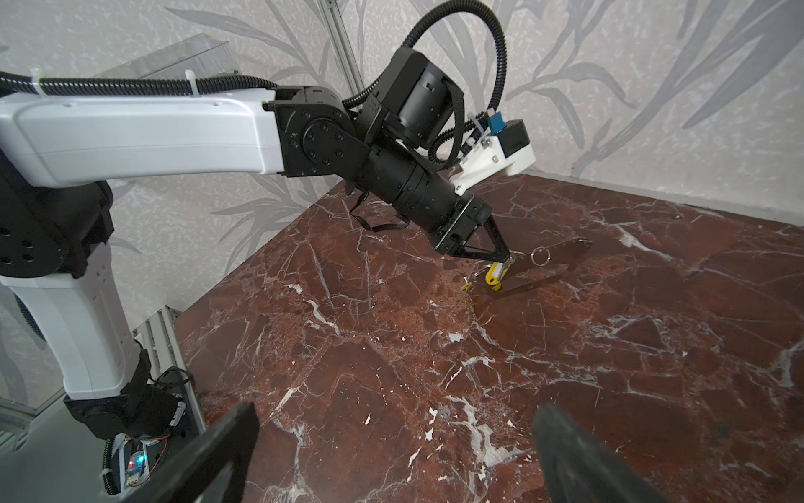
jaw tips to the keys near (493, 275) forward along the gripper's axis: 248 mm
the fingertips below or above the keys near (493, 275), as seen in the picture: Below
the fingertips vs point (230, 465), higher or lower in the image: Higher
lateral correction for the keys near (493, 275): Right
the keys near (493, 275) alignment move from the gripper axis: 133 mm to the right and 99 mm down
